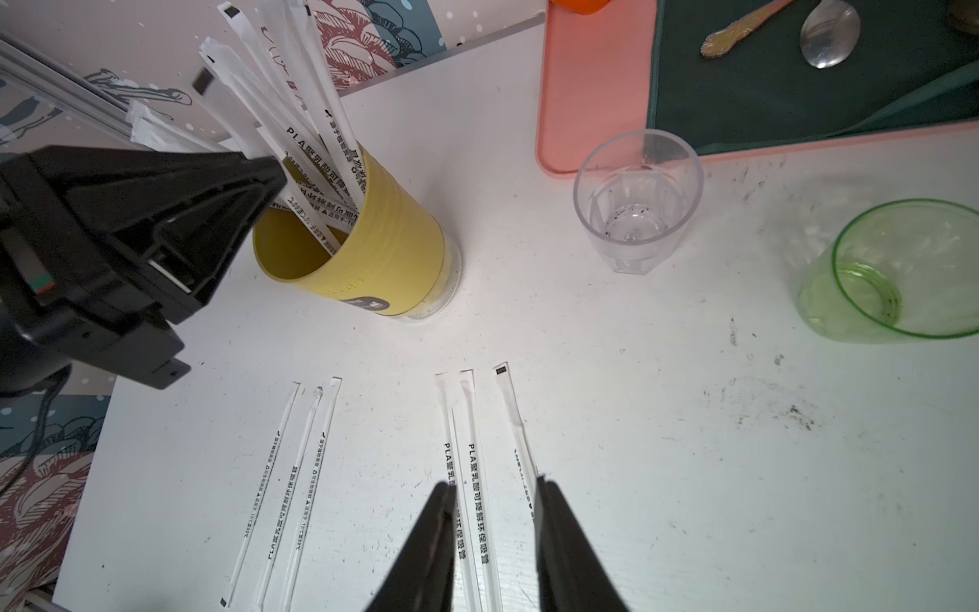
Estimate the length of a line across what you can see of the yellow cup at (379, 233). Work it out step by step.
True span: about 10.6 cm
Edges: (319, 294), (414, 200)
Apparent span = sqrt((414 - 319)^2 + (294 - 200)^2) = 134 px
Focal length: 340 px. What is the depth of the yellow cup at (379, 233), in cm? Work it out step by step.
Distance = focal length * true span / apparent span = 340 * 10.6 / 134 = 26.9 cm
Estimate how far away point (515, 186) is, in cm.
38.1
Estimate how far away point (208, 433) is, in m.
0.46
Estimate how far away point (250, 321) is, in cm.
48.5
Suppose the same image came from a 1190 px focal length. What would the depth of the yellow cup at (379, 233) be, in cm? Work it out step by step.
Distance = focal length * true span / apparent span = 1190 * 10.6 / 134 = 94.1 cm
